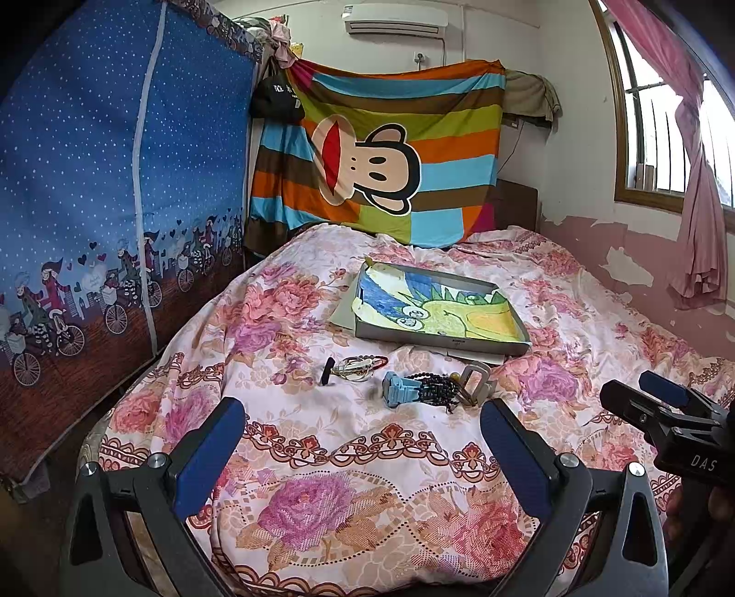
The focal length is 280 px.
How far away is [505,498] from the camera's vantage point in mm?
199

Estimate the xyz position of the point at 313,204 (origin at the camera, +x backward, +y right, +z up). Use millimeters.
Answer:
(-1430, -269, 628)

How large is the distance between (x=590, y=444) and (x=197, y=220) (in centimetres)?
129.7

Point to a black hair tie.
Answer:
(327,372)

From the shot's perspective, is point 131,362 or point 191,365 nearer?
point 191,365

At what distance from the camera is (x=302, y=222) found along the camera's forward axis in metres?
1.426

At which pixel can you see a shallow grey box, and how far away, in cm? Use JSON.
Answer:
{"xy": [441, 342], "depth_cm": 48.6}

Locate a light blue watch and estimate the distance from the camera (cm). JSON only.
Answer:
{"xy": [394, 388], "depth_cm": 35.9}

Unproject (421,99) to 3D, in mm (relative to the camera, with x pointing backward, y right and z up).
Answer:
(-1420, 390, 1463)

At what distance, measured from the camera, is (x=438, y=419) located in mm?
321

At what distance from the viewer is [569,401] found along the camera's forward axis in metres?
0.363

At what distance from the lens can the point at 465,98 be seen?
1405mm

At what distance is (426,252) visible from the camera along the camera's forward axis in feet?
3.911

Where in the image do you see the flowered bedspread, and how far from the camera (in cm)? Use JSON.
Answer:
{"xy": [322, 459], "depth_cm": 27.2}

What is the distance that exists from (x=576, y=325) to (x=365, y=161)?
4.857 feet

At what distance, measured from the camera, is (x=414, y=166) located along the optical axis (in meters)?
1.555

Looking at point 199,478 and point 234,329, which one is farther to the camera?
point 234,329

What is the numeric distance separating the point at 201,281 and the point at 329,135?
1.161m

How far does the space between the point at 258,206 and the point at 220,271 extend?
0.470m

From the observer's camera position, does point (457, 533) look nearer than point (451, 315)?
Yes

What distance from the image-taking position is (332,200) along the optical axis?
143.5 cm
